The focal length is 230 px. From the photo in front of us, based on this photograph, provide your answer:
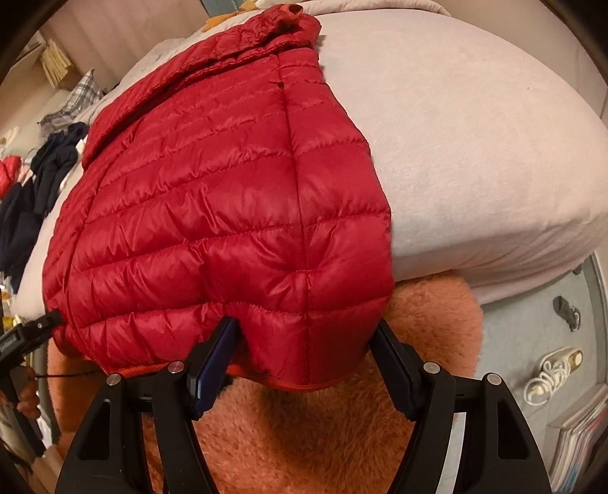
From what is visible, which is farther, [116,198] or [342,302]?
[116,198]

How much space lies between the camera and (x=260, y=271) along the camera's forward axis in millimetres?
92

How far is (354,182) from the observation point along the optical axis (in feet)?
0.307

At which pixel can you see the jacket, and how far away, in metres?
[227,189], 0.100 metres

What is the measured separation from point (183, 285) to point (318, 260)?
6.4cm

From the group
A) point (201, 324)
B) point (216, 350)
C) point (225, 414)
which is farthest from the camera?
point (225, 414)

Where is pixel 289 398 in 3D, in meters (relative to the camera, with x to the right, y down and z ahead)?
(-0.009, 0.089, 0.133)

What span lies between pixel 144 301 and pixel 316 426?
0.124 m

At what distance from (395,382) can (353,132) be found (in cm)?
11.5

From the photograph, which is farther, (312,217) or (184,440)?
(312,217)

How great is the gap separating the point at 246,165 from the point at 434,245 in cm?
10.3

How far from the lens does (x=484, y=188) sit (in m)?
0.092

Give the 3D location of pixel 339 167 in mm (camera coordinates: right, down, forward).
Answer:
(16, -41, 97)

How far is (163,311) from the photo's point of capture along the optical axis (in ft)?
0.347

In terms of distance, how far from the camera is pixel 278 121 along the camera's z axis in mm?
116

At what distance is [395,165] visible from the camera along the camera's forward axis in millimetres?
105

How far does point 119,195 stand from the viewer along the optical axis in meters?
0.122

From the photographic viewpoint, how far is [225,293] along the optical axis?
10.2cm
